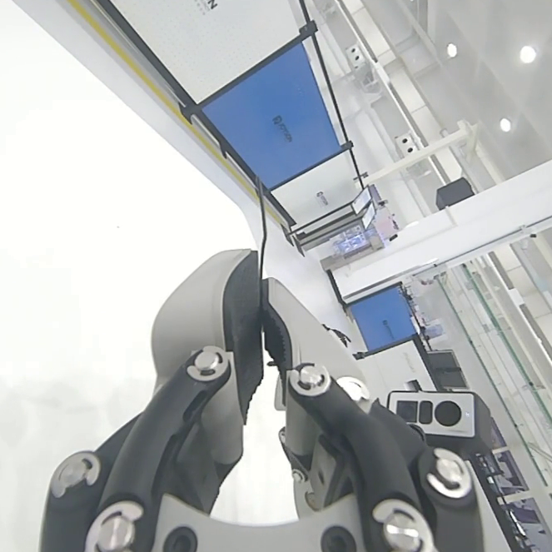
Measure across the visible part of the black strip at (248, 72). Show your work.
Physical span ≈ 75.1 cm
Endpoints: (194, 112), (315, 25)
Apparent span = √((315 - 194)² + (112 - 25)²) = 149 px
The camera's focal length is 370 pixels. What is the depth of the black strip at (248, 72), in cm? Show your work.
Depth = focal length × physical span / apparent span = 370 × 75.1 / 149 = 186.5 cm
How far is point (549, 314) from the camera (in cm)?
422.6
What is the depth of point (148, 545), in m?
0.060
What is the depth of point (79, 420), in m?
0.232
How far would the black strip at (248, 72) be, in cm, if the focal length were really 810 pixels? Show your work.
Depth = focal length × physical span / apparent span = 810 × 75.1 / 149 = 408.3 cm
